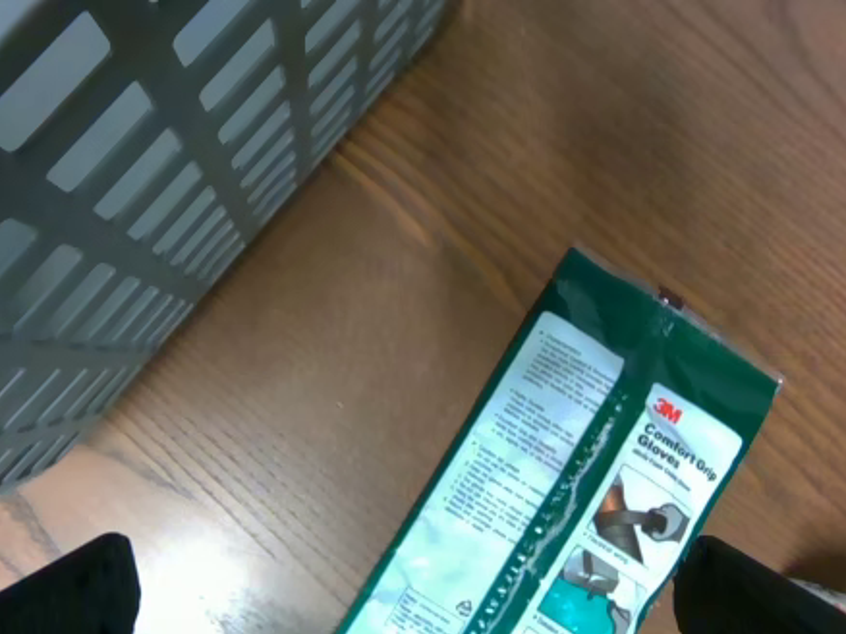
Operator: To reach the packet at <619, 412> from the image centre, should the gripper move towards or away from the image's left edge?
Robot: away from
Operator: To push the grey basket at <0, 267> off the nearer of the photo's left and right edges, which side of it do I poke, right or left?
Robot: right
Operator: Looking at this photo directly, which side of the picture is the packet at <619, 412> on, right or left?
Robot: right
